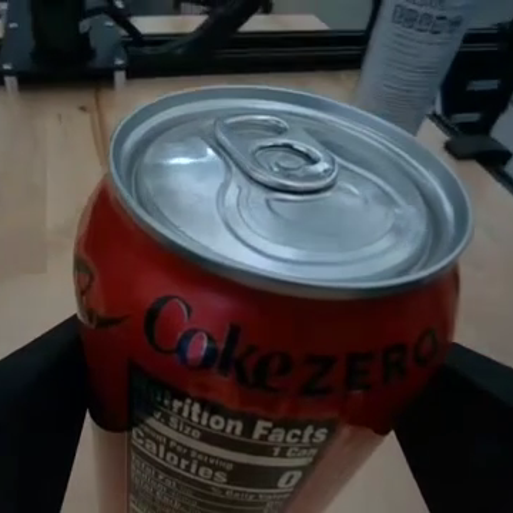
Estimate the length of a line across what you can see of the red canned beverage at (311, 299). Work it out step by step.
Real span: about 5.9 cm
Endpoints: (79, 299), (456, 299)
Span in the image = 456 - 79 = 377 px
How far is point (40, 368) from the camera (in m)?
0.07
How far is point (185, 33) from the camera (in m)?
0.52
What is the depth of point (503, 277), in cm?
31.9
